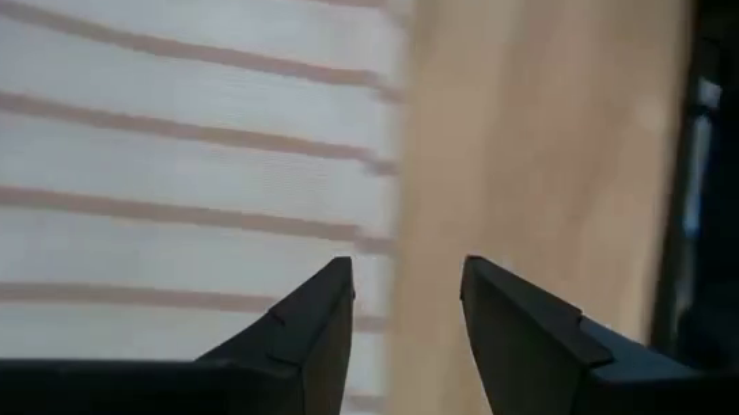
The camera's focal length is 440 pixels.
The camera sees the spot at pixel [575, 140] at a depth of 21.1 centimetres.
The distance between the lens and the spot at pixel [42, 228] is 15.8 centimetres.
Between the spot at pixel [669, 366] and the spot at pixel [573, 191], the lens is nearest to the spot at pixel [669, 366].
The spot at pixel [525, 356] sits 7.3 centimetres from the camera.
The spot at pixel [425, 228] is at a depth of 19.2 centimetres.
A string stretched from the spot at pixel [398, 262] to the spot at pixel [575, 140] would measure 10.4 centimetres.
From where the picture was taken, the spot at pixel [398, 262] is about 18.9 centimetres away.
